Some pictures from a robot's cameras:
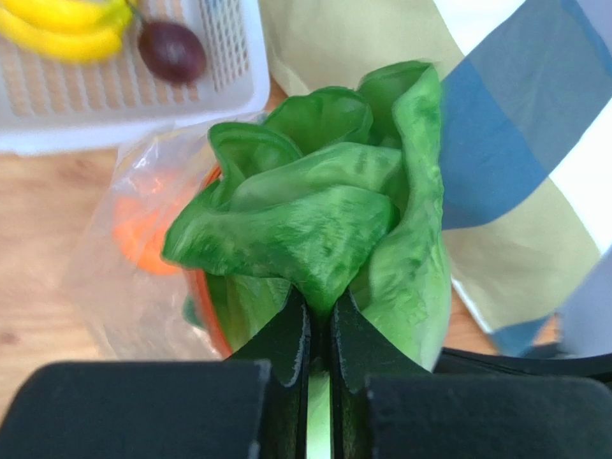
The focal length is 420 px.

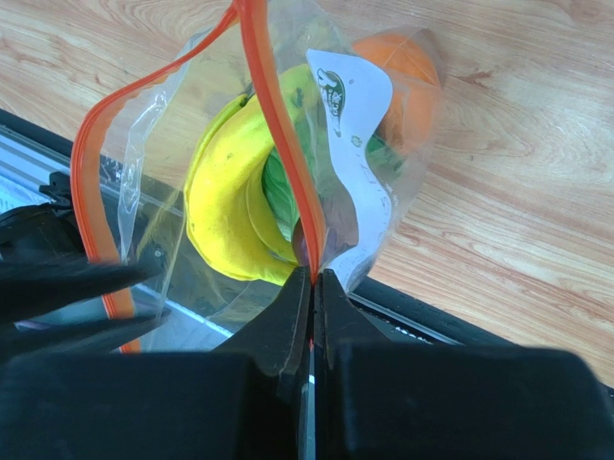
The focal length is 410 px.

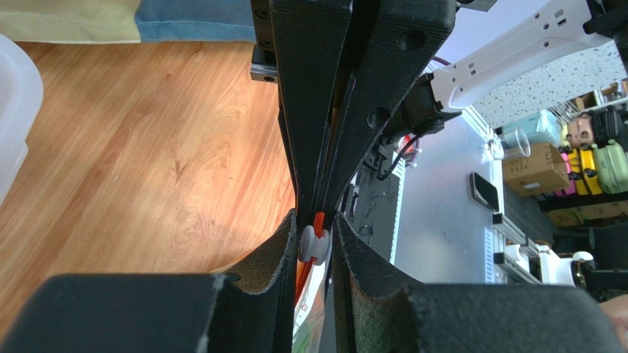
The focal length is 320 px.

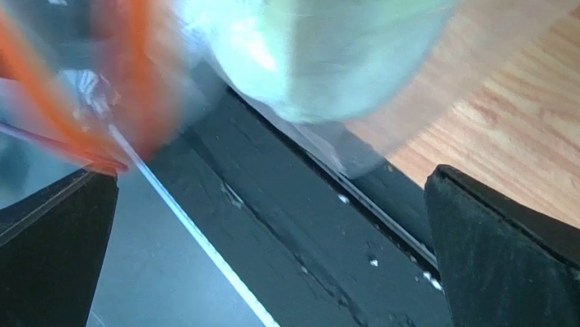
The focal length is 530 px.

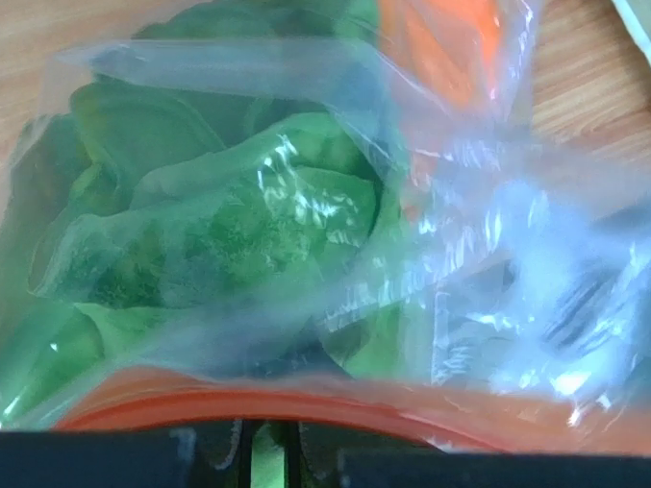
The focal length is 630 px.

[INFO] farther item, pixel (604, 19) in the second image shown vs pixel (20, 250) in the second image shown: pixel (20, 250) in the second image shown
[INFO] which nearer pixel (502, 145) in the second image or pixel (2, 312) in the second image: pixel (2, 312) in the second image
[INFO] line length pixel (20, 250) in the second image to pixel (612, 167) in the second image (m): 0.512
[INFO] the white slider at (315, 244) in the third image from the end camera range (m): 0.136
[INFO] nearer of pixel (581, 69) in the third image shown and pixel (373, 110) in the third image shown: pixel (373, 110) in the third image shown
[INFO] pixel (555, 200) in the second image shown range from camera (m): 0.320
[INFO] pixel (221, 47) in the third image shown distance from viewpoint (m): 0.421
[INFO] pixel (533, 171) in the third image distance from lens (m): 3.126
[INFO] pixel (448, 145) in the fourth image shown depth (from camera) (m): 0.308
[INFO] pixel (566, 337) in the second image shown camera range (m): 0.357
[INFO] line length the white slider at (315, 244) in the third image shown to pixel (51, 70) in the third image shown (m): 0.318
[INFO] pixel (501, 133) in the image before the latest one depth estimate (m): 0.287
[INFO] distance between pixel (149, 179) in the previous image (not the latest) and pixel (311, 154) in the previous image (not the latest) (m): 0.200
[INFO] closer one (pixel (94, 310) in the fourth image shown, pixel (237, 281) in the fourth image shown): pixel (237, 281) in the fourth image shown
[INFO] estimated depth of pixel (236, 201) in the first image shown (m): 0.130
